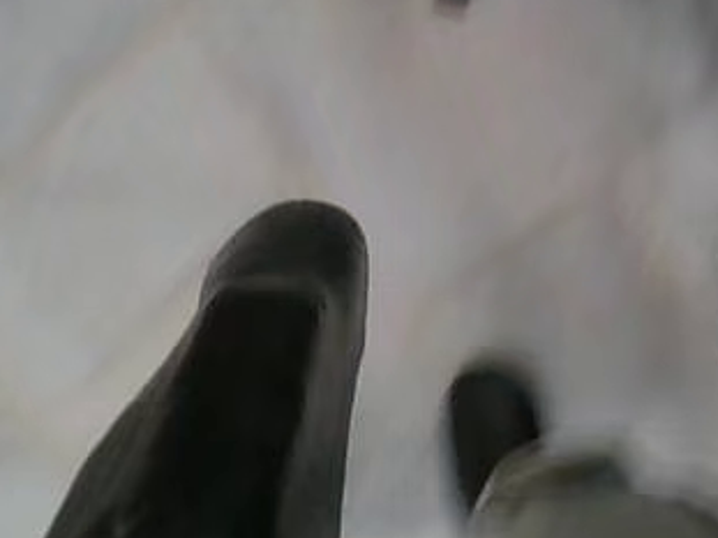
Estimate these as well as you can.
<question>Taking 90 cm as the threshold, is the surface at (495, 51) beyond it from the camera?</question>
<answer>no</answer>
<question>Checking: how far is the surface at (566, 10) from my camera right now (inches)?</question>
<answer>25.1 in</answer>
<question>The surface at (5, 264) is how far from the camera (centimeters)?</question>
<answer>69.5 cm</answer>
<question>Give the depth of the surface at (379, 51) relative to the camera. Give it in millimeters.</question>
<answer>653 mm</answer>
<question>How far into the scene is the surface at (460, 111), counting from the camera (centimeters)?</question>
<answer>64.9 cm</answer>
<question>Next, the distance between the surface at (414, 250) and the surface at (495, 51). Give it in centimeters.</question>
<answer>15.0 cm</answer>
